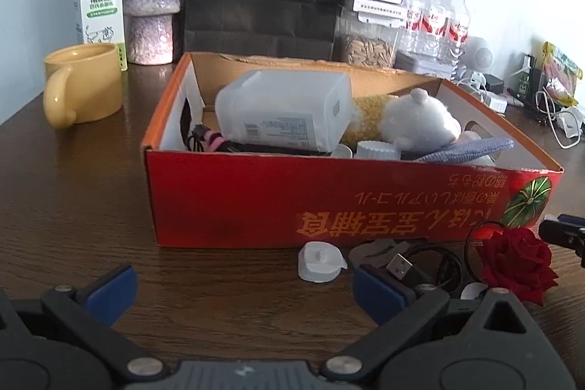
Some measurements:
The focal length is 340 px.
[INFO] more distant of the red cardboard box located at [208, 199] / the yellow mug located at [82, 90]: The yellow mug.
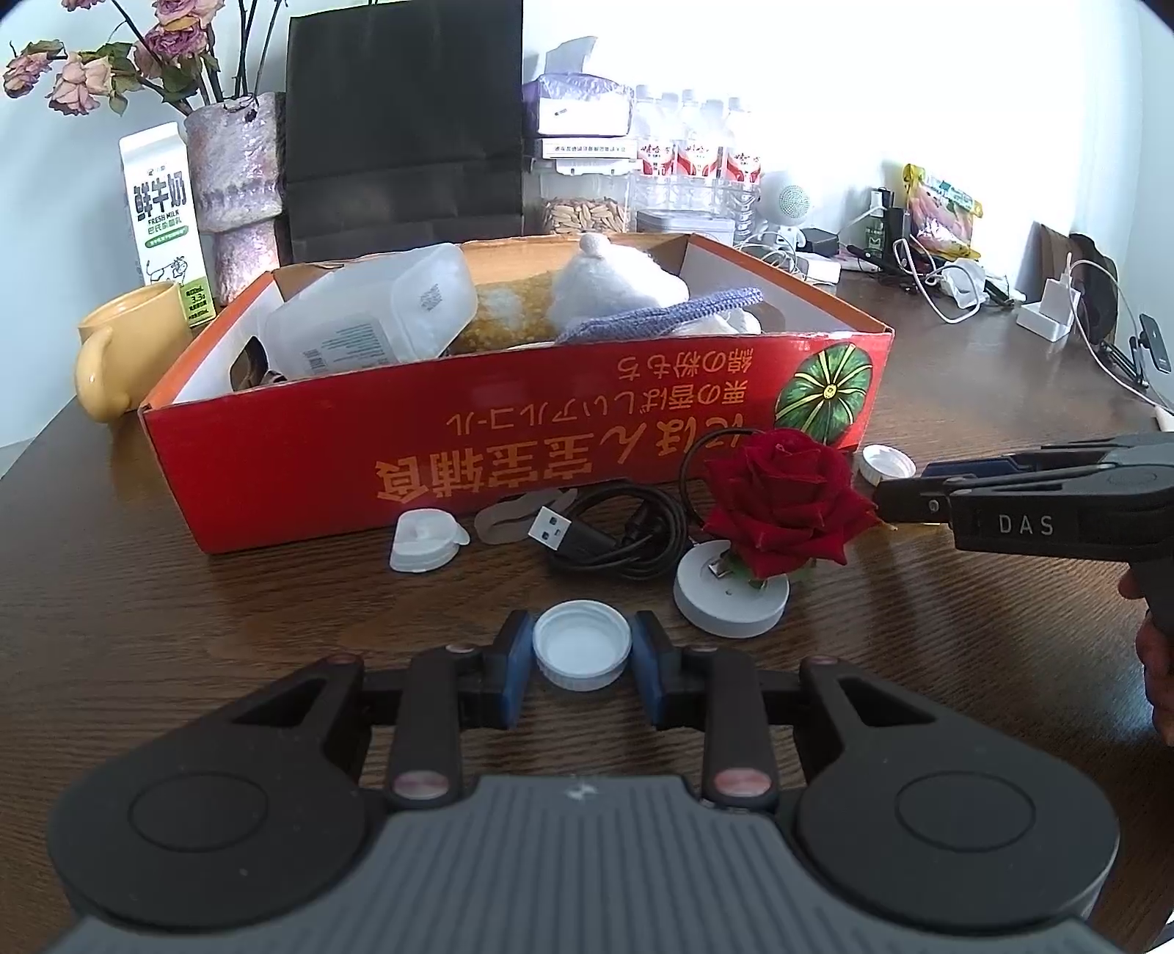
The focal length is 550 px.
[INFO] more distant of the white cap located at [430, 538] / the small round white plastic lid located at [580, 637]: The white cap.
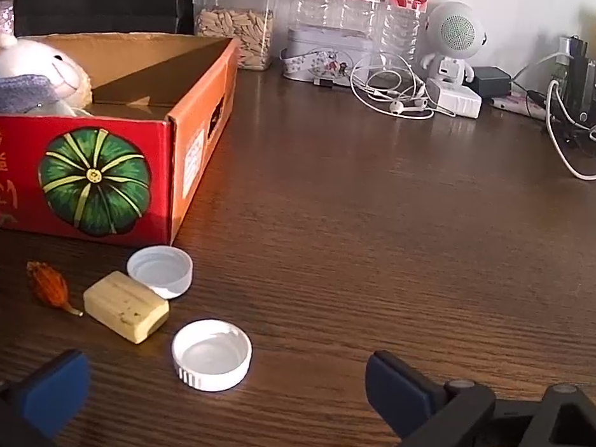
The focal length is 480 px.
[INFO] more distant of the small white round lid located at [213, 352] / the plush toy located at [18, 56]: The plush toy.
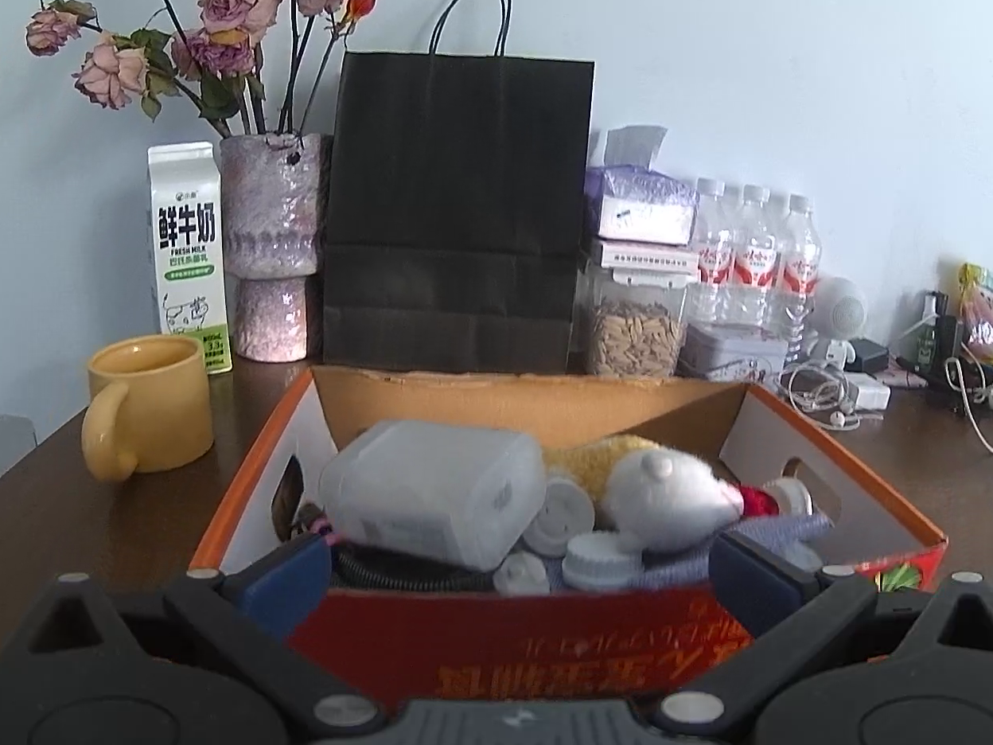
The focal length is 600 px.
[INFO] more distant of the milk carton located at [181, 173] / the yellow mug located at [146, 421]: The milk carton.
